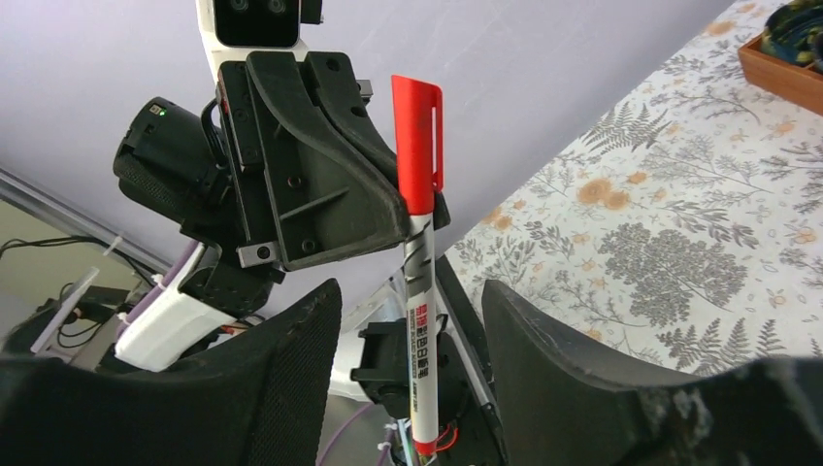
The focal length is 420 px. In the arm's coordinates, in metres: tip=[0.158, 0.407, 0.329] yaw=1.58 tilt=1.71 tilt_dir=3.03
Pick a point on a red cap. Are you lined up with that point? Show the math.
Red cap: at (418, 96)
Going straight down, the gripper lands: below the image
Offset right in the image ≈ 0.043 m
Offset up in the image ≈ 0.015 m
Image right, in the arm's axes = (cos(yaw), sin(yaw)) = (cos(1.58), sin(1.58)) = (-0.009, 1.000)
Image up, in the arm's axes = (-sin(yaw), cos(yaw)) = (-1.000, -0.009)
Move = offset right × image right + offset up × image up = 0.043 × (-0.009, 1.000) + 0.015 × (-1.000, -0.009) = (-0.015, 0.043) m
New position = tip + move = (0.158, 0.407) + (-0.015, 0.043) = (0.143, 0.450) m
Distance to move = √((-0.015)² + 0.043²) = 0.046 m
Lined up (within 0.02 m)? 0.046 ≥ 0.02, so no
